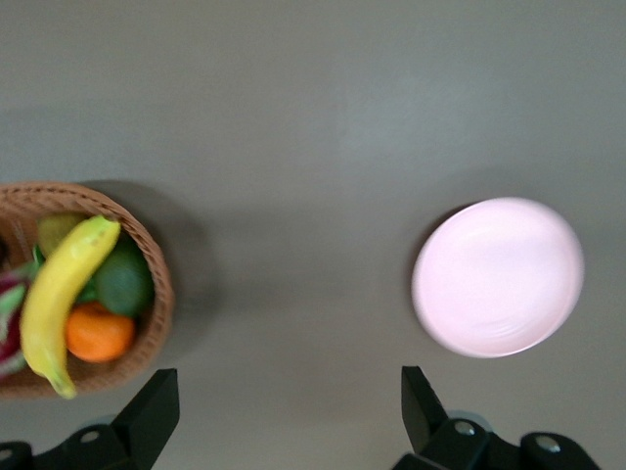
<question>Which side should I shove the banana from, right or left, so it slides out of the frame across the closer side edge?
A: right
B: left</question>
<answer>A</answer>
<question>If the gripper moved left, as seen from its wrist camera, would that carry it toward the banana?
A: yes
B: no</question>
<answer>A</answer>
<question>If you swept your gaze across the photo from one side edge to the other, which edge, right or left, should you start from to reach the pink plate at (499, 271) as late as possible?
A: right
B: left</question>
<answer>B</answer>
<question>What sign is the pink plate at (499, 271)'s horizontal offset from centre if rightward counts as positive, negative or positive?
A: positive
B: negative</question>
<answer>A</answer>
